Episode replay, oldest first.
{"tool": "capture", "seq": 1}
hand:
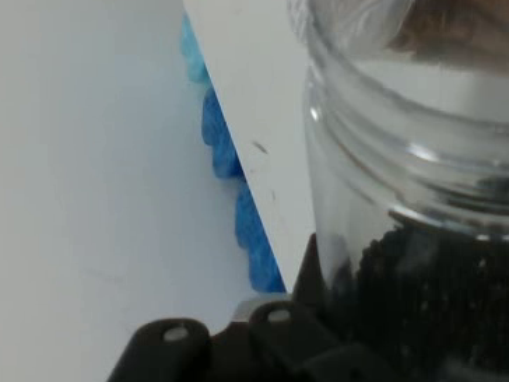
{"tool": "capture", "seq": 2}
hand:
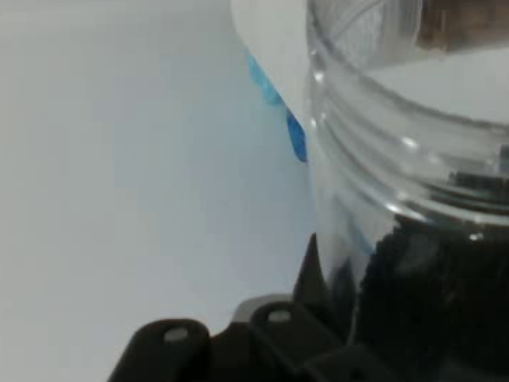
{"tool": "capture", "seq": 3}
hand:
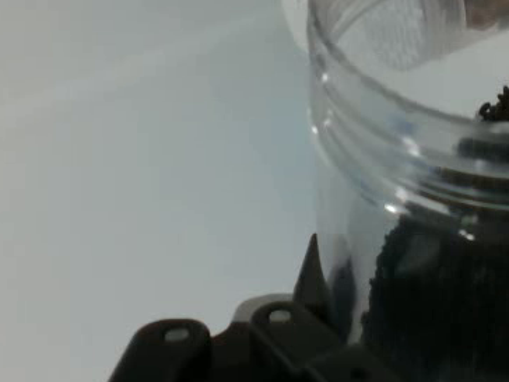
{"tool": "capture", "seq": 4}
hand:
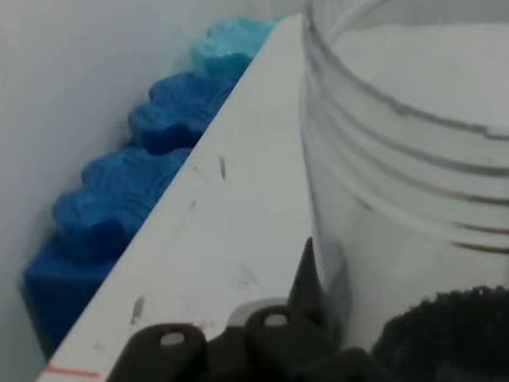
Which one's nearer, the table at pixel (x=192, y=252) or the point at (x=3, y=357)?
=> When the table at pixel (x=192, y=252) and the point at (x=3, y=357) are compared by distance to the camera, the closer is the table at pixel (x=192, y=252).
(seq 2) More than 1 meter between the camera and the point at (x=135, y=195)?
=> no
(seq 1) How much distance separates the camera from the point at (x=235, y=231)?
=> The point at (x=235, y=231) lies at roughly 0.767 meters from the camera.
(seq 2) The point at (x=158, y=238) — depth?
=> From the lens, the point at (x=158, y=238) is about 0.799 meters away.
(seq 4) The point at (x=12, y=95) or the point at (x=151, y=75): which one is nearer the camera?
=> Of the two, the point at (x=12, y=95) and the point at (x=151, y=75), the one nearest the camera is the point at (x=12, y=95).
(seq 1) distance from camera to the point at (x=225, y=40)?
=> The z-distance from the camera to the point at (x=225, y=40) is 0.695 meters.
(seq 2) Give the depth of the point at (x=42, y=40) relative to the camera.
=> The camera depth at the point at (x=42, y=40) is 1.003 meters.
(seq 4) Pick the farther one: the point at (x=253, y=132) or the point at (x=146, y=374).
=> Checking the point at (x=253, y=132) against the point at (x=146, y=374), the farther from the camera turns out to be the point at (x=253, y=132).
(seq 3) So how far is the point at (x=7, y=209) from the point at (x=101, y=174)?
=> The direct distance between the point at (x=7, y=209) and the point at (x=101, y=174) works out to 0.102 meters.
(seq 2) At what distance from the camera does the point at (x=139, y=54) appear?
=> The z-distance from the camera to the point at (x=139, y=54) is 1.033 meters.
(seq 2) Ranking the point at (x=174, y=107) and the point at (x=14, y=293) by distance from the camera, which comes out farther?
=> Ranking the point at (x=174, y=107) and the point at (x=14, y=293) by depth, the farther comes out as the point at (x=174, y=107).
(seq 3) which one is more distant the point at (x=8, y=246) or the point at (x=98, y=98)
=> From the camera's viewpoint, the farther of the point at (x=8, y=246) and the point at (x=98, y=98) is the point at (x=98, y=98).
